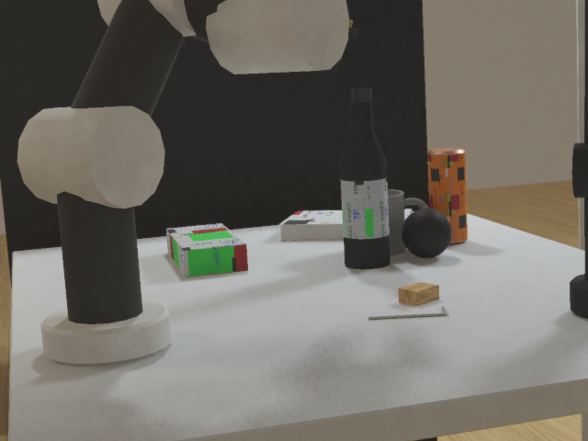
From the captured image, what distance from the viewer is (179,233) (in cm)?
143.6

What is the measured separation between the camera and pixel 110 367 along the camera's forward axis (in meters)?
0.94

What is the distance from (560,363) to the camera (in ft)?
2.89

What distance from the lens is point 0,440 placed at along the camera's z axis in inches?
96.84

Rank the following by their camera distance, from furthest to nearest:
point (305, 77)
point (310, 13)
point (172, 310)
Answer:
point (305, 77) > point (172, 310) > point (310, 13)

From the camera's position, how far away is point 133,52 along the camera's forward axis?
97.7 centimetres

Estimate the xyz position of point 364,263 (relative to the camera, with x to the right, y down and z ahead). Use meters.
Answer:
(0.091, 0.055, 1.304)

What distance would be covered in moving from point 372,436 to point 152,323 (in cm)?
27.4

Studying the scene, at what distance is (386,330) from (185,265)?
38.3 cm

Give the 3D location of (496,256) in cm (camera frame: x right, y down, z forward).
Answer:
(26.9, 4.8, 133.7)

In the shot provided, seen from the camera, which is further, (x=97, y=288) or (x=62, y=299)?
(x=62, y=299)

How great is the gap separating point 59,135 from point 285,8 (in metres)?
0.24

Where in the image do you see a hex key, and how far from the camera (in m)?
(411, 315), 1.057 m

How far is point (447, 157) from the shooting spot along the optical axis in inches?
55.39

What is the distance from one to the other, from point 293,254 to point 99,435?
68.1 cm

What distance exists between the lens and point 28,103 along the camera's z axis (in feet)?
5.47

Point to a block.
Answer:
(418, 293)

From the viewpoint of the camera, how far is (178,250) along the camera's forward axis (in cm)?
136.0

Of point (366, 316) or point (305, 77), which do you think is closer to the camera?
point (366, 316)
